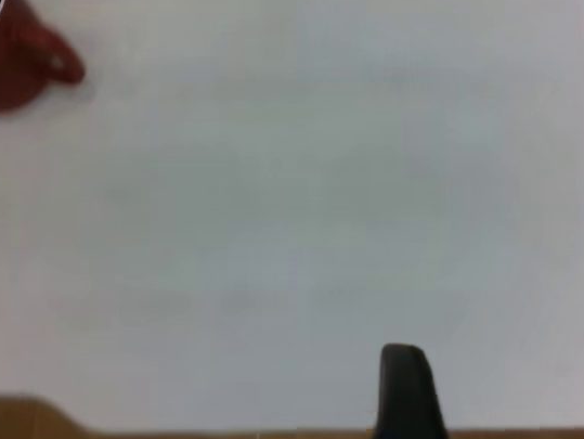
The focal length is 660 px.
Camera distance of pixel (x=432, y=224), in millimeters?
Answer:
512 millimeters
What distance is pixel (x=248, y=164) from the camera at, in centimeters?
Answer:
52.9 centimeters
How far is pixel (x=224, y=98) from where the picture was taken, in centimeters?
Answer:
55.1 centimeters
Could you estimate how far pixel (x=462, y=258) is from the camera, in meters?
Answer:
0.502 meters
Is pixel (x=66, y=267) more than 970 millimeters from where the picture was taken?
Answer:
No
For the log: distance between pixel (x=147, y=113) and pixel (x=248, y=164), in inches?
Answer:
3.8 inches
